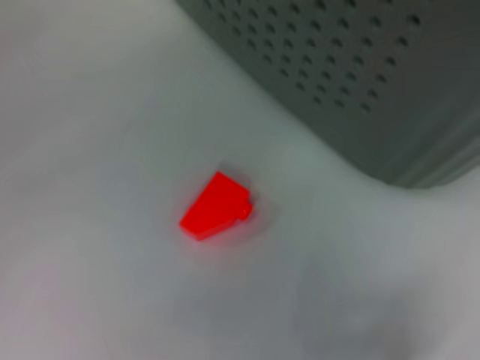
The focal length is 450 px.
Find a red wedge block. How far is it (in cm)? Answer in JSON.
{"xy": [216, 206], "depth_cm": 21.6}
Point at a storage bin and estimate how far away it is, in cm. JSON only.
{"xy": [359, 67], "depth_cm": 15.5}
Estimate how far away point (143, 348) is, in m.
0.21
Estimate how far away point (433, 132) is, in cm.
15.9
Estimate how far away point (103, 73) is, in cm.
25.5
